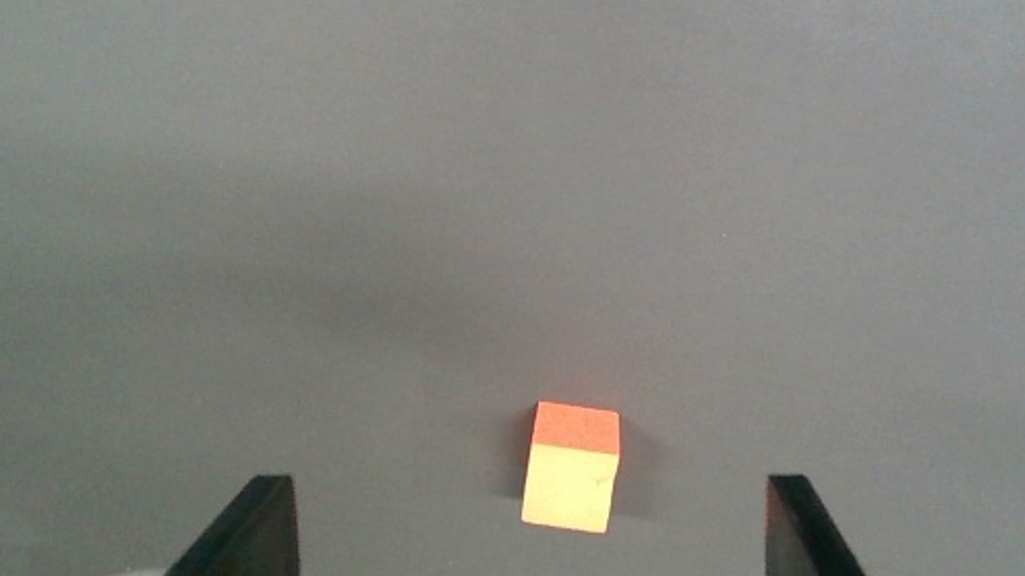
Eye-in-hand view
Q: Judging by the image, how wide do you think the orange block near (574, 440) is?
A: That'd be about 0.061 m.
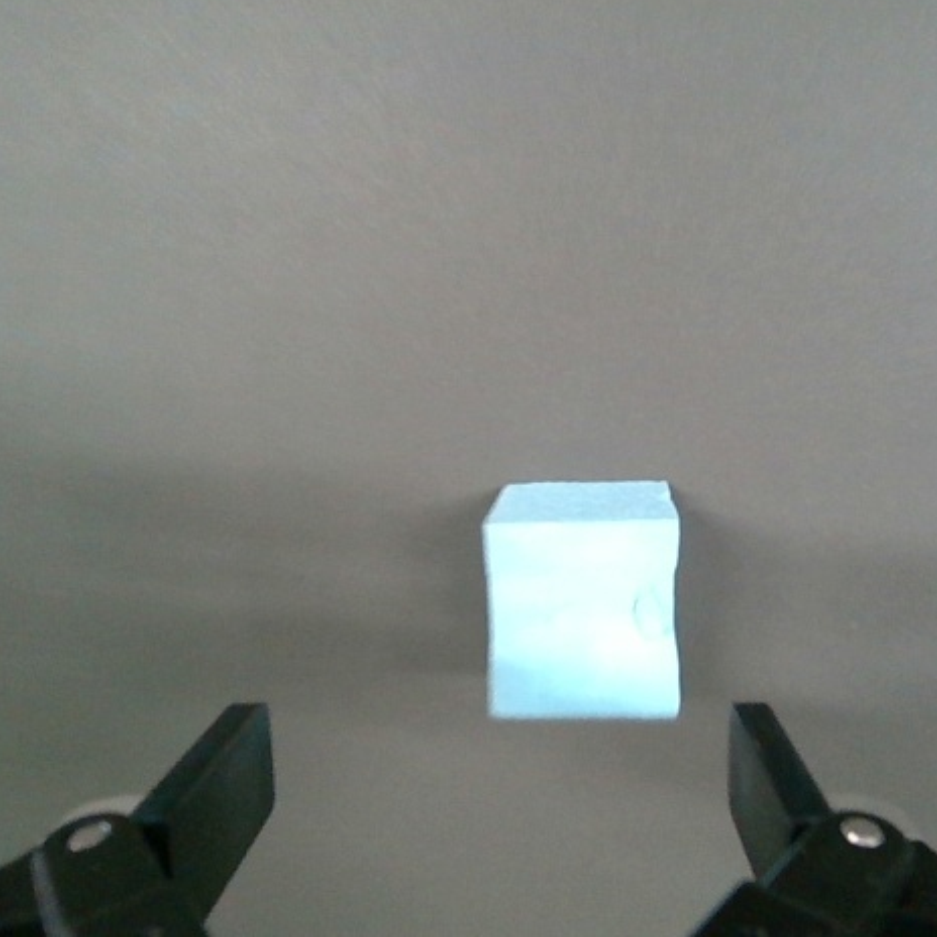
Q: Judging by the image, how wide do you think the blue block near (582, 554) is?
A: That'd be about 0.056 m.
